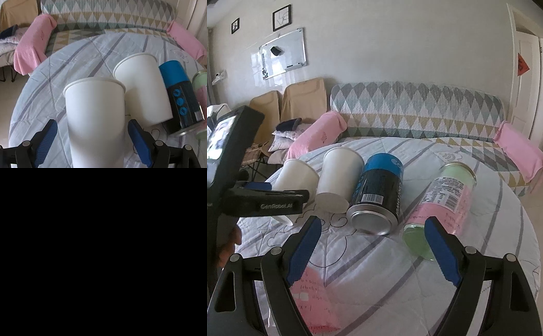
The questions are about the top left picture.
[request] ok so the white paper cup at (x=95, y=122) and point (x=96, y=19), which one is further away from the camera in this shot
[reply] point (x=96, y=19)
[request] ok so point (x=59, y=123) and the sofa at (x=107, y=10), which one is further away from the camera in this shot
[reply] the sofa at (x=107, y=10)
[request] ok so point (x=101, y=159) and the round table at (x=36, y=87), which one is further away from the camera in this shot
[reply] the round table at (x=36, y=87)
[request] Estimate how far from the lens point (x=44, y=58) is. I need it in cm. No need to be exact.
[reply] 61 centimeters
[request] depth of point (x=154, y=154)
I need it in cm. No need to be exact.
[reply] 6 centimeters
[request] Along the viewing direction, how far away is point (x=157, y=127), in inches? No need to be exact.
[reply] 6 inches
